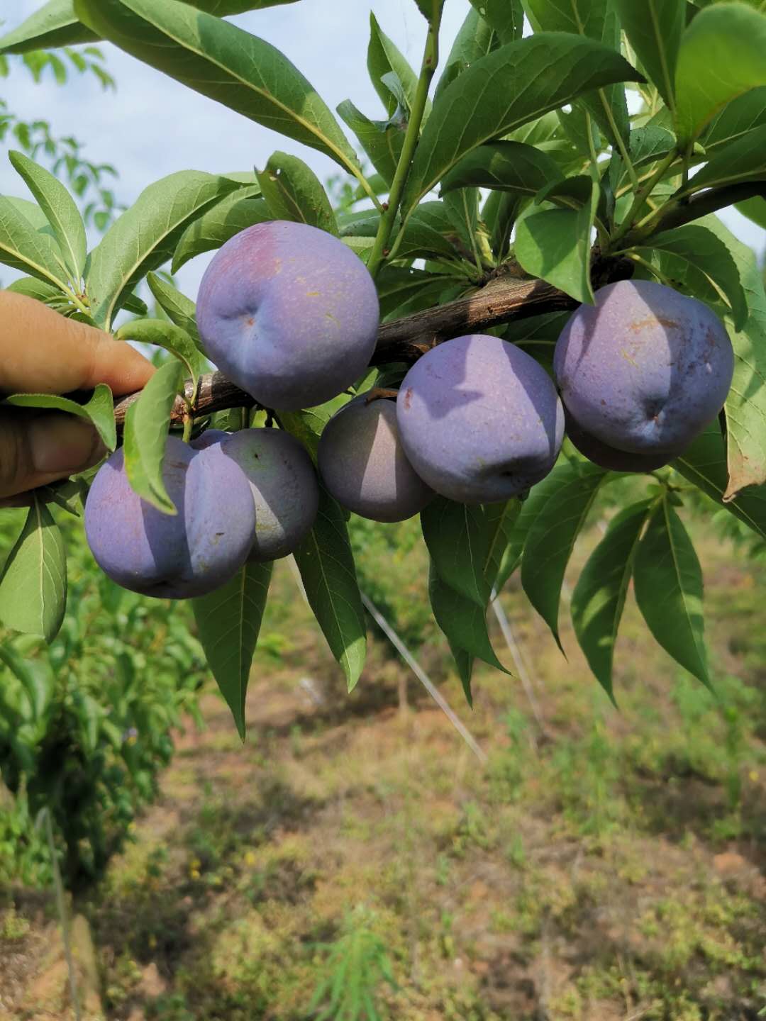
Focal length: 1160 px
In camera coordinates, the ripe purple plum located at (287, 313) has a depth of 12 in.
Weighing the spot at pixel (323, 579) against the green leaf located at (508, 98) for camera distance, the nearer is the green leaf located at (508, 98).
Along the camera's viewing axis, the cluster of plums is 13 in out.
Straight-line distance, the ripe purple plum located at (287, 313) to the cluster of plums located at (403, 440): 2 in.
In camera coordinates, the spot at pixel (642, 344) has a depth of 12 in.
